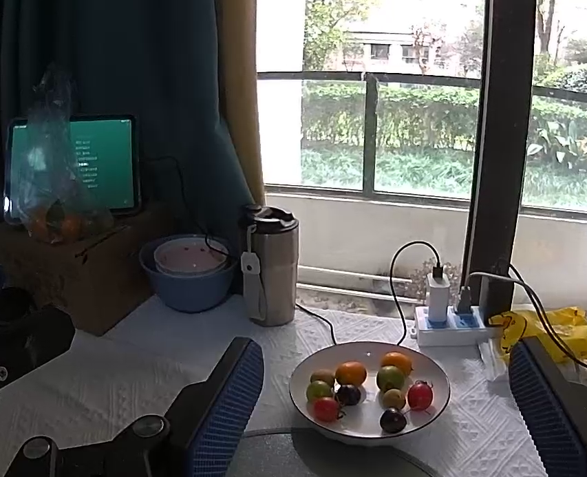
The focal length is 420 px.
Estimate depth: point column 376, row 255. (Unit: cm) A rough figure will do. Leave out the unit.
207
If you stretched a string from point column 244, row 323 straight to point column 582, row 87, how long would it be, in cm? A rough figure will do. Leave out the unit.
194
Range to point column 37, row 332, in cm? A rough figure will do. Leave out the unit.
13
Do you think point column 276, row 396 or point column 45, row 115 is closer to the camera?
point column 276, row 396
